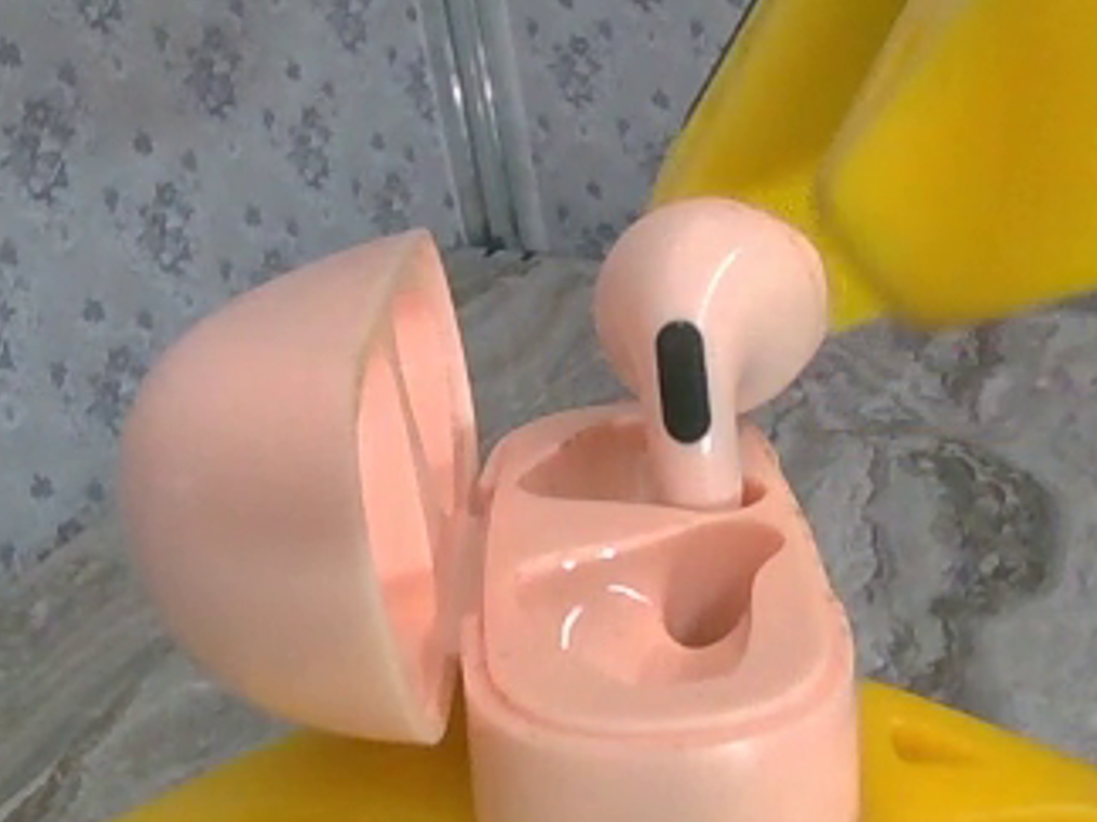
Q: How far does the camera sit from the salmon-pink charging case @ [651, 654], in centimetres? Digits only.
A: 7.2
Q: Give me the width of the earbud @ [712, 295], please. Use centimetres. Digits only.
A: 1.5
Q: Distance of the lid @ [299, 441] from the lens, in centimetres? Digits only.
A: 6.3
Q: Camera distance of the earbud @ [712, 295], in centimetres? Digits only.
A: 8.6
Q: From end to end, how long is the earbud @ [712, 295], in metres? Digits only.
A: 0.021
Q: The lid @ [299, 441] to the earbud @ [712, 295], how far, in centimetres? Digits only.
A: 3.2
